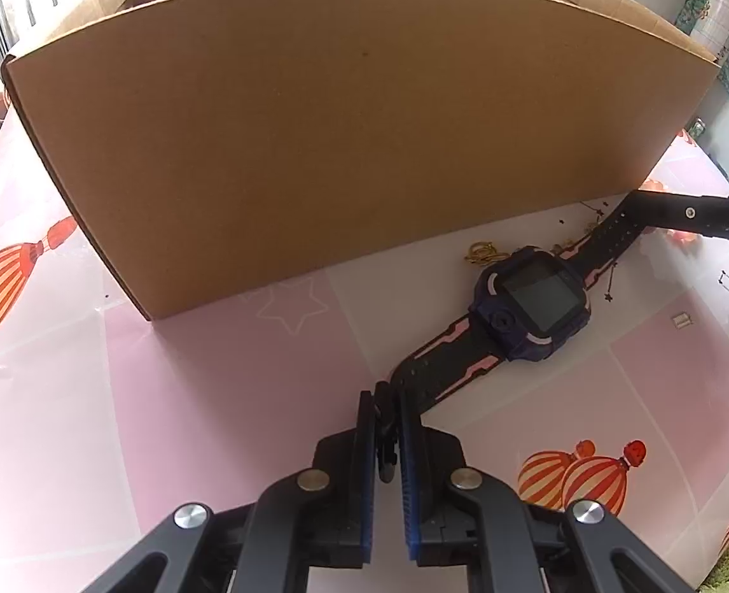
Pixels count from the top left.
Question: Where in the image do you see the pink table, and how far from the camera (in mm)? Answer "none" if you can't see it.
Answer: column 190, row 424, 122 millimeters

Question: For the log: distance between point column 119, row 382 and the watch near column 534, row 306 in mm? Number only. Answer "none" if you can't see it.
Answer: 163

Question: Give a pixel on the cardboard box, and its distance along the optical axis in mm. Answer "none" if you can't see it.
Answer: column 330, row 137, 103 millimeters

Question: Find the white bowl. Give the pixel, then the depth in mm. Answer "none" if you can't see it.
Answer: none

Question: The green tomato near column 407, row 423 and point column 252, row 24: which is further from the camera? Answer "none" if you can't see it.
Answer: none

